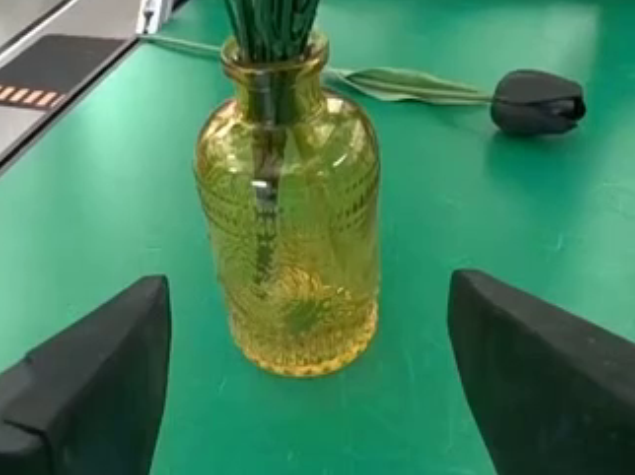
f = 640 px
**To keep the dark bud seen at (537, 105) from colliding with the yellow vase seen at (286, 142), which sideways direction in the image should it not be moved, left or right?**
left

**If this photo were cut into a left photo and a right photo, which one, right or left, would the dark bud seen at (537, 105) mostly fit into?**
right

